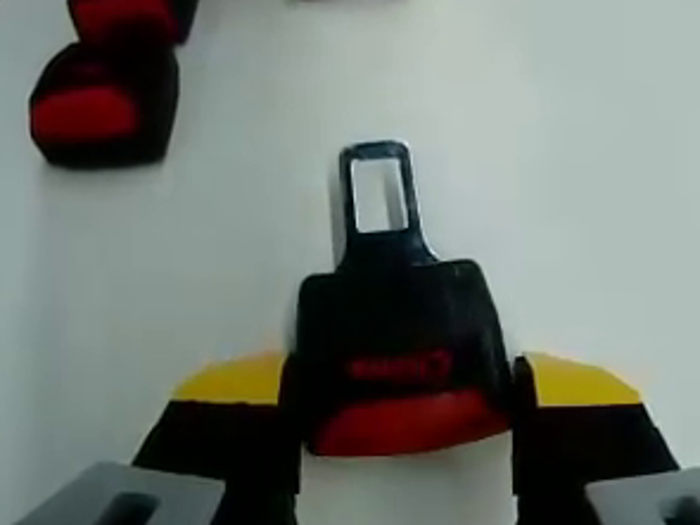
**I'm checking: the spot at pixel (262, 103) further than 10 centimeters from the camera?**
yep

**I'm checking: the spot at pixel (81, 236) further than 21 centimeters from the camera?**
nope

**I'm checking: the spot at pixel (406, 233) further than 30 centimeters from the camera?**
nope

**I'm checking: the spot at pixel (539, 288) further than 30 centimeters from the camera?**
nope

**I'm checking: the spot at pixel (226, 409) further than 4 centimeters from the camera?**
yep

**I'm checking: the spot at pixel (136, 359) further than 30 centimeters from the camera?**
nope

